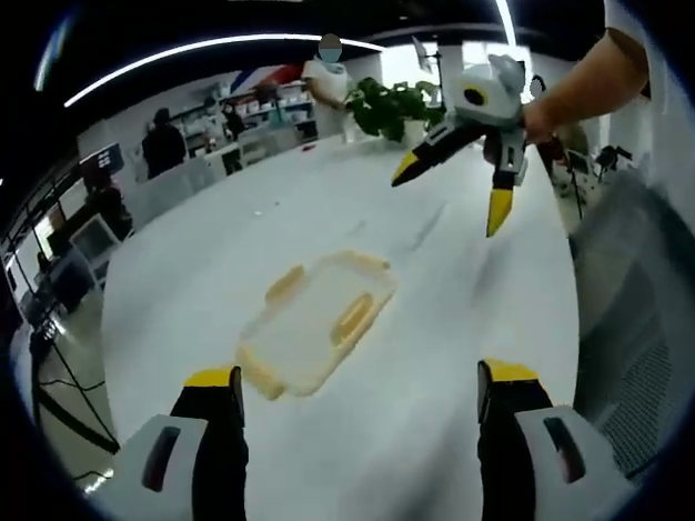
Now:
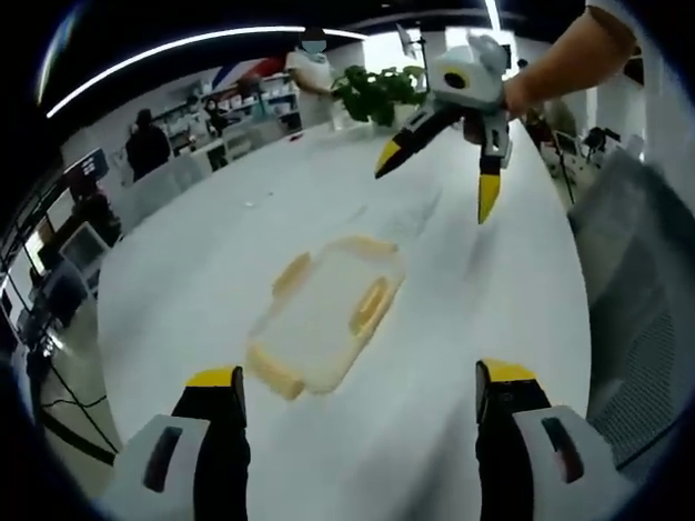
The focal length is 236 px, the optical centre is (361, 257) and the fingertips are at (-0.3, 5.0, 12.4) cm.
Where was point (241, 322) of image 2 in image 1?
[236, 324]
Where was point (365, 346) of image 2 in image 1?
[347, 356]
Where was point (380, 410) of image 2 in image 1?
[361, 415]
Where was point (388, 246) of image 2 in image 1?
[380, 263]
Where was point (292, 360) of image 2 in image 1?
[278, 363]
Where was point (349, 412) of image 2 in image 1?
[329, 415]
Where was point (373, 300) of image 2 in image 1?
[355, 315]
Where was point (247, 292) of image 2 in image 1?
[244, 297]
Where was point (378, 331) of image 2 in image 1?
[359, 343]
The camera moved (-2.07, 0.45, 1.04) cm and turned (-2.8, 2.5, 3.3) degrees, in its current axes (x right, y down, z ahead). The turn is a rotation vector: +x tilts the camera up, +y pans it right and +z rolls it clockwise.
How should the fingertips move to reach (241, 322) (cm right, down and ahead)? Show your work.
In image 1: (236, 324)
Lens distortion: too large to triangulate
Estimated depth ≈ 23.0 cm
Right of the camera ≈ -13.2 cm
Down from the camera ≈ 7.2 cm
From the fingertips = (right, down, depth) − fingertips = (-13.2, 7.2, 23.0) − (-0.3, 5.0, 12.4) = (-12.9, 2.2, 10.6) cm
Between the fingers? no
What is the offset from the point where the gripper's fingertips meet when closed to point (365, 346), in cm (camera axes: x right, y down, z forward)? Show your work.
In image 1: (347, 356)
Lens distortion: small
Corrected for the turn = (347, 356) rotated by (2.8, -2.5, -3.3) degrees = (342, 344)
Disparity in x = 342 − 365 = -23 px
Pixels from centre = 342 − 361 = -19 px
Depth = (focal length × move right − pixels from centre × move ahead) ÷ disparity = (236 × (-2.07) − (-19) × 1.04) ÷ (-23) = (-488.52 − (-19.76)) ÷ (-23) = -468.76 ÷ (-23) = 20.4 cm
Right of the camera ≈ 0.4 cm
Down from the camera ≈ 8.0 cm
From the fingertips = (right, down, depth) − fingertips = (0.4, 8.0, 20.4) − (-0.3, 5.0, 12.4) = (0.7, 3.0, 8.0) cm
Between the fingers? no
